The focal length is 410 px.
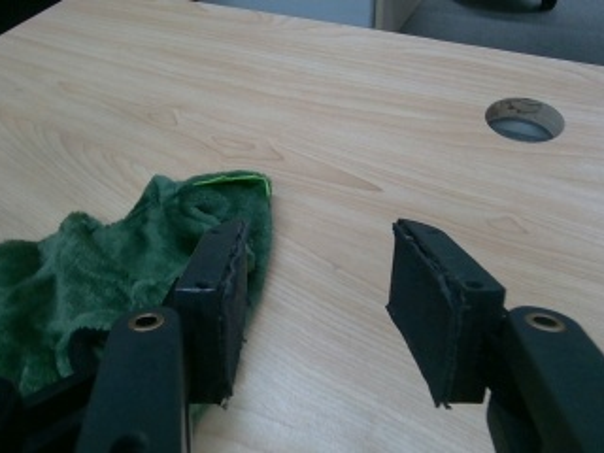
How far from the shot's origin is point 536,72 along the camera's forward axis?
1.055 feet

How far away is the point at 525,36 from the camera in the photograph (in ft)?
4.758

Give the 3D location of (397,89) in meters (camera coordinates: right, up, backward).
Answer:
(0.074, 0.107, -0.324)

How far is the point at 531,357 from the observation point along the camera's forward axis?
0.199 feet

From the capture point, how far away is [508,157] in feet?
0.877

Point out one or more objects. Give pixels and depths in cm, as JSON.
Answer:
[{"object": "cloth", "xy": [76, 274], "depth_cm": 21.9}]

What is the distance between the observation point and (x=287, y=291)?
0.721 feet

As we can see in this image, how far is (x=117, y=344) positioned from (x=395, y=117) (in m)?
0.277

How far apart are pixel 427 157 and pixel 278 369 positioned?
0.548 feet

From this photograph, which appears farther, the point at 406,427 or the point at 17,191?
the point at 17,191

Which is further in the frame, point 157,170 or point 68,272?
point 157,170

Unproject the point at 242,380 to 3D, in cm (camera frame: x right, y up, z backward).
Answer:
(-2.8, -7.2, -19.2)

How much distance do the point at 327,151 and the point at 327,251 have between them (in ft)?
0.277

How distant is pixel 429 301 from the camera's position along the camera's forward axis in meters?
0.082

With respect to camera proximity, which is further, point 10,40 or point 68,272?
point 10,40

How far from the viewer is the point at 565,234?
22.8 cm

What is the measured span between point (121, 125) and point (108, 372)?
0.315 m

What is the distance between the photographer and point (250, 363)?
197 millimetres
